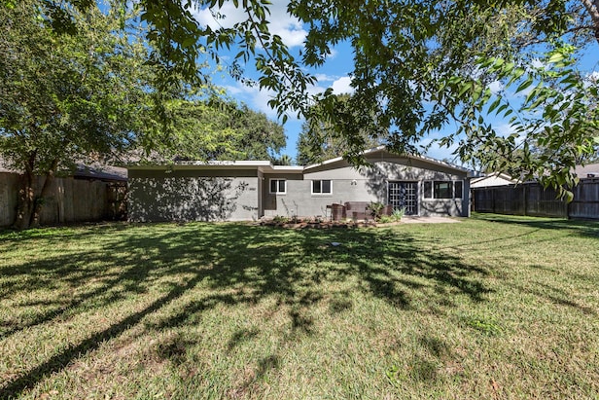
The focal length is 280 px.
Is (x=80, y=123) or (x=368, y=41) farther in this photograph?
(x=80, y=123)

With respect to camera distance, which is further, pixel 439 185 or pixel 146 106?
pixel 439 185

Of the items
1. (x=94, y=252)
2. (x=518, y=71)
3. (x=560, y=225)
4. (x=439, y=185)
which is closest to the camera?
(x=518, y=71)

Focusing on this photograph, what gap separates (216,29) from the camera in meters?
2.36

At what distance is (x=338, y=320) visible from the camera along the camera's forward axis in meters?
2.86

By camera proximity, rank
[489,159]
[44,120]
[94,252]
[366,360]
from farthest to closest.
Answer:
[44,120], [94,252], [366,360], [489,159]

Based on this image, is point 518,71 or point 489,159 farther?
point 489,159

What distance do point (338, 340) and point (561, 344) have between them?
193 centimetres

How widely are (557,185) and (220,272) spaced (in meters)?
4.34

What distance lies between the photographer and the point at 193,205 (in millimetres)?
12968

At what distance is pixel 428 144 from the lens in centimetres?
351

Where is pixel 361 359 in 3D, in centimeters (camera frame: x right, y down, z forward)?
(49, 127, 222)

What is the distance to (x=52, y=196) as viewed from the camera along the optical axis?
35.5 ft

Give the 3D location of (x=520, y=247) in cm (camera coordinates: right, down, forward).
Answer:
(520, 112, 644)

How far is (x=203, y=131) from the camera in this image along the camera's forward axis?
455 inches

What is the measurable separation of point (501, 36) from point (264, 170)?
35.5 feet

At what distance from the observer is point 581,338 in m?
2.47

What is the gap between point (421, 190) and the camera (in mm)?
14970

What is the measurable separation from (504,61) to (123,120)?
9152 mm

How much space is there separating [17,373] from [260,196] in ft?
38.0

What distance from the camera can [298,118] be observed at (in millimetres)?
3069

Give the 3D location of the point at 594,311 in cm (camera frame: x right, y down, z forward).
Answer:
(322, 122, 299)

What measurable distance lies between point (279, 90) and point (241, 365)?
2453 mm
